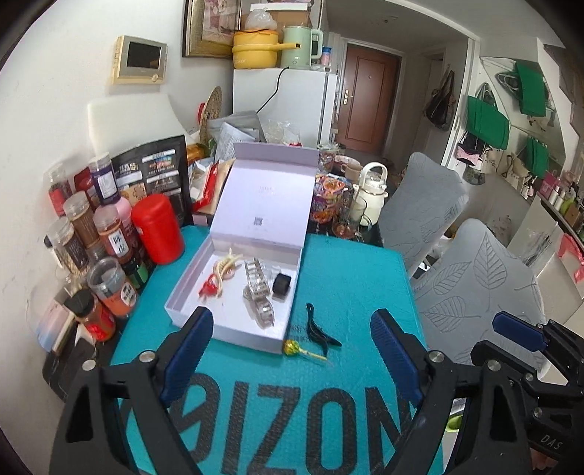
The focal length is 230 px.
Operator: How far into the scene is the surface at [162, 353], counting from the camera in inches? Tell me briefly.
Robot: Depth: 2.7 in.
Operator: Let me know whether the surface at [219, 255] is farther from the camera than 40 in.
Robot: No.
Operator: What depth does the camera see the surface at [276, 257] at in inches? Answer in a sentence.
Robot: It's about 20.5 in away.
Operator: what depth is the surface at [255, 264] at
Answer in inches. Answer in a sentence.
Robot: That's 16.8 in.
Operator: Is it the surface at [426, 292] or the surface at [344, 101] that's closer to the camera? Tell me briefly.
Robot: The surface at [426, 292], by the look of it.
